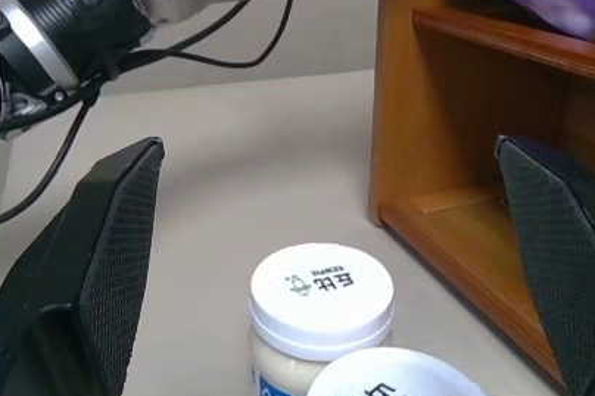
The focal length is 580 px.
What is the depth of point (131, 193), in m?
0.09
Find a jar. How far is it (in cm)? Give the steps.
Pixel: (318, 296)
Endpoints: (252, 326), (389, 330)
Size in the image = sqrt((389 - 252)**2 + (330 - 326)**2) = 137 px
True size ~ 5.4 cm
Distance from the camera = focal length * true size / size in the image = 580 * 5.4 / 137 = 22.9 cm
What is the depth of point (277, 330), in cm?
22.3
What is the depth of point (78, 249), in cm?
7.4
